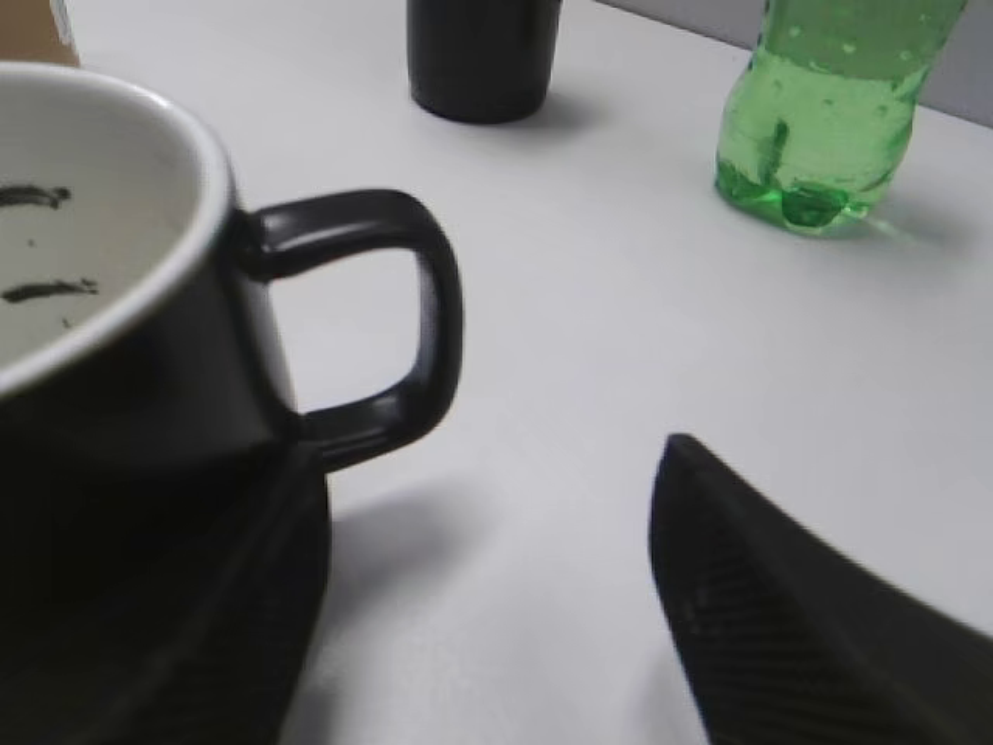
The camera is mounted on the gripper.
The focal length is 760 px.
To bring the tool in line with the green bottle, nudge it right.
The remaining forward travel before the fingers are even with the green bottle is 141 mm.
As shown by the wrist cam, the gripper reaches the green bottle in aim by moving up.
